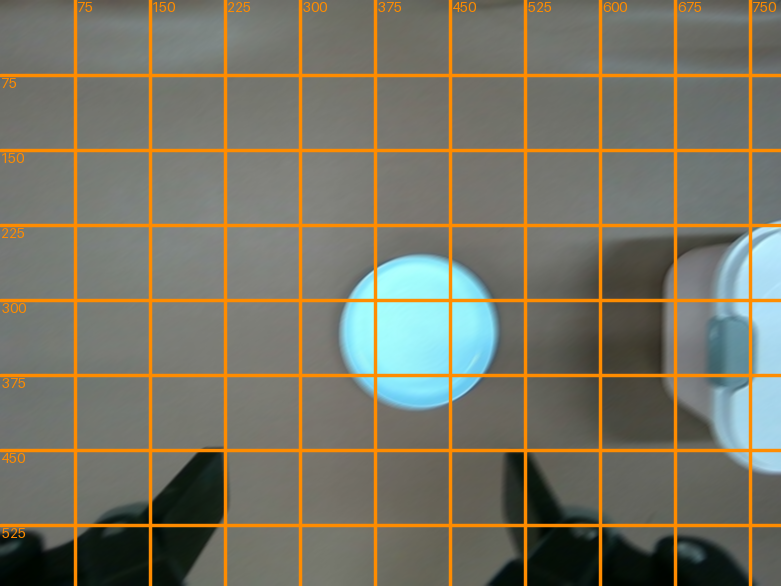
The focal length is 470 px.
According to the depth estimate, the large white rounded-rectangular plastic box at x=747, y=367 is 43 centimetres from the camera.
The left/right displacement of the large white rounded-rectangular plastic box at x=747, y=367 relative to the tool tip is 33 centimetres to the right.
